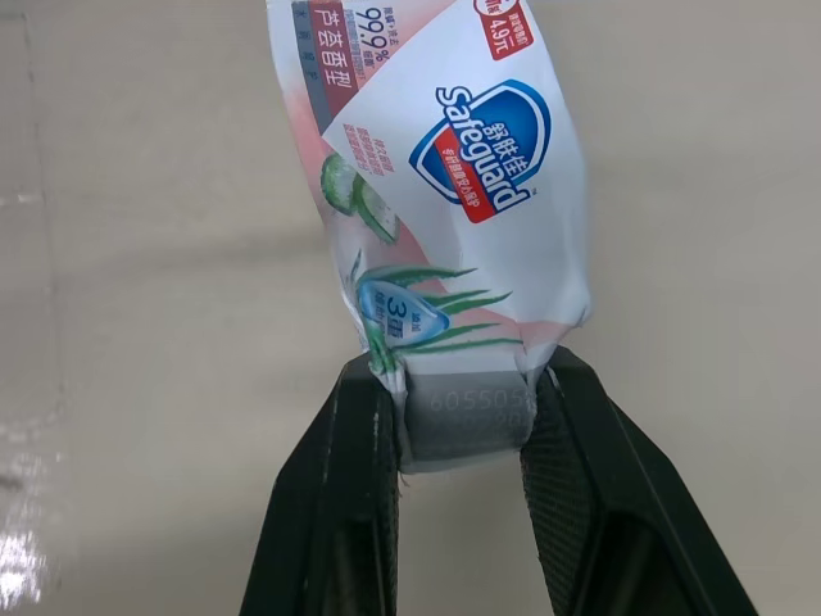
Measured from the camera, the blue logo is 9.7 cm away.
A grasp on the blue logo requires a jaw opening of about 2.2 cm.
